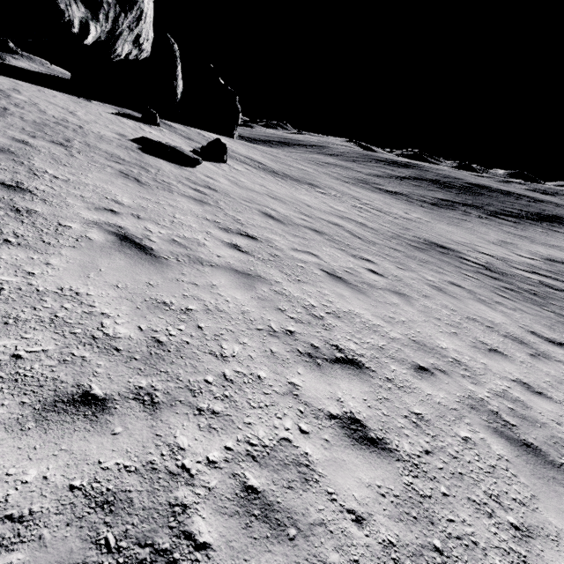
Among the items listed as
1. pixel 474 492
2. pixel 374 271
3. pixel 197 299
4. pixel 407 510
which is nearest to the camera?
pixel 407 510

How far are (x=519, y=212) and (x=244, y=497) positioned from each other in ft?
166

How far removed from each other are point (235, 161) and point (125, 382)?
69.2ft

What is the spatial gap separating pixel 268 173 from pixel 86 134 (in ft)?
47.4

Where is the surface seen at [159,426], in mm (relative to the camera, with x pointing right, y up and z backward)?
(-899, -1061, -2076)

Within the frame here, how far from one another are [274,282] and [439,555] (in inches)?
149

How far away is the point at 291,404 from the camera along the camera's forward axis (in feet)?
8.86

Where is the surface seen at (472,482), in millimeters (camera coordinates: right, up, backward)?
(1808, -1900, -2672)

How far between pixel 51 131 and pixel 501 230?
3529 cm

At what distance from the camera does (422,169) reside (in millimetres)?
59625

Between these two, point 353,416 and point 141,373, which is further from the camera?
point 353,416

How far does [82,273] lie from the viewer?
3.28 meters

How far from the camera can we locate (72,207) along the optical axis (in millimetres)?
4684

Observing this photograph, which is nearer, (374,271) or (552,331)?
(374,271)

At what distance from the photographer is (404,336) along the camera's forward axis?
502cm

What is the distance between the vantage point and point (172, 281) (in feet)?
12.5

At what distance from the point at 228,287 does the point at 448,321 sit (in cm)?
523

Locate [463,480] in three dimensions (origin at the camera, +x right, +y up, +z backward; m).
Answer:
(1.70, -1.87, -2.65)

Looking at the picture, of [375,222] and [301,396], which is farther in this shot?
[375,222]

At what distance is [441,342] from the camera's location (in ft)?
17.4

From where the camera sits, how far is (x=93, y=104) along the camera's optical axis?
18.0m

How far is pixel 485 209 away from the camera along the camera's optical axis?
123ft

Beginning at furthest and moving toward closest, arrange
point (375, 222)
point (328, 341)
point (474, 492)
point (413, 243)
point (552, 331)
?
point (375, 222)
point (413, 243)
point (552, 331)
point (328, 341)
point (474, 492)
